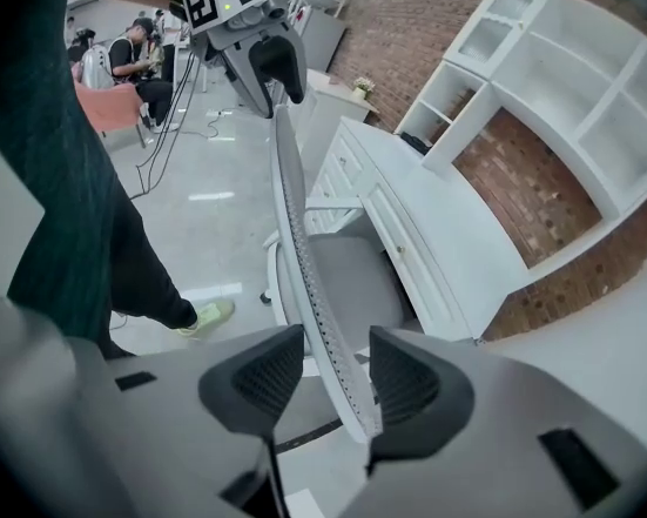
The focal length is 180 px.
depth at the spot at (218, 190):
115.7 cm.
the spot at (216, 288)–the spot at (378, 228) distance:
88.4 cm.
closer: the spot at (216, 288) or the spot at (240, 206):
The spot at (216, 288).
